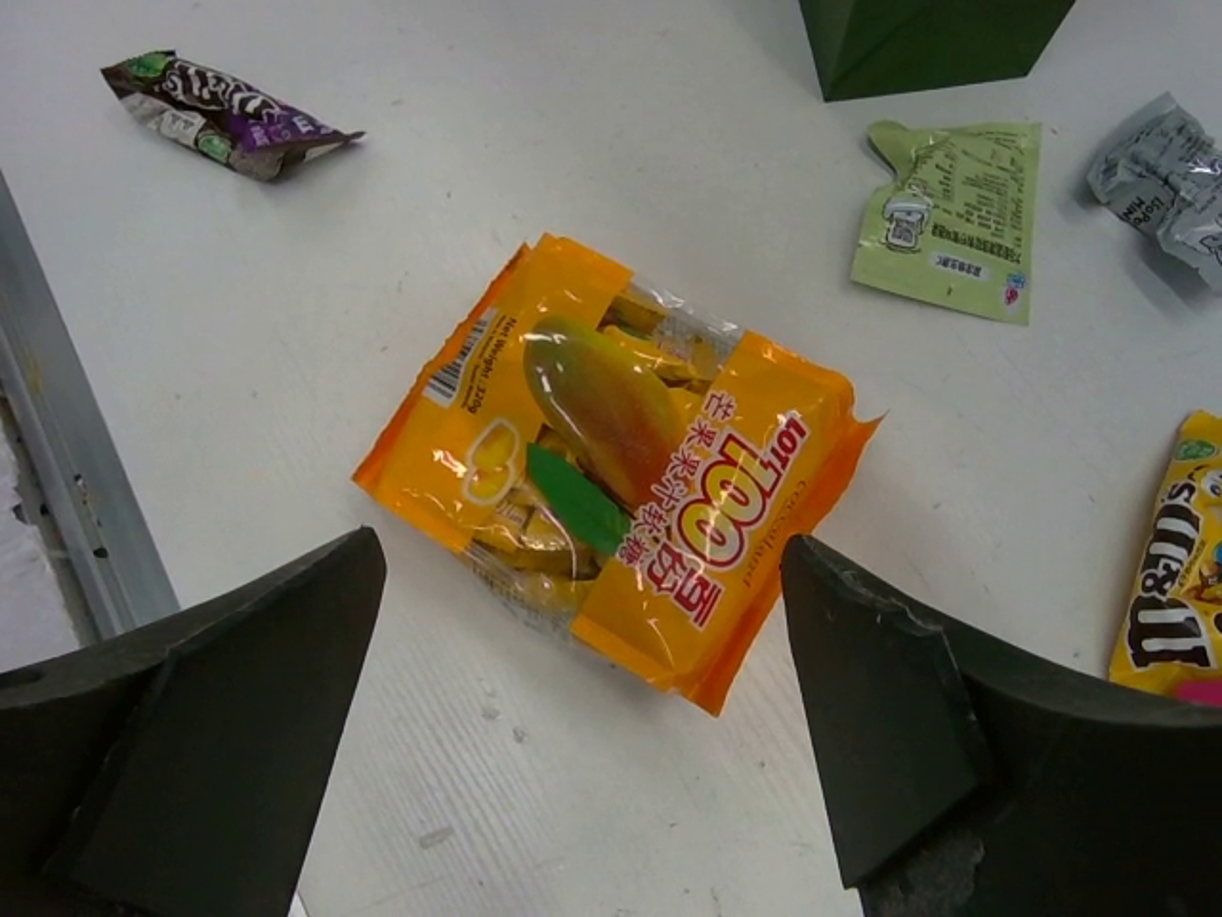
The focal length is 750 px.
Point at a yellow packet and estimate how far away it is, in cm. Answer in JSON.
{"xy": [621, 453], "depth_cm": 27.0}
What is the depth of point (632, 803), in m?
0.301
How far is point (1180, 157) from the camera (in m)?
0.349
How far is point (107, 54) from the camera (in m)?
0.419
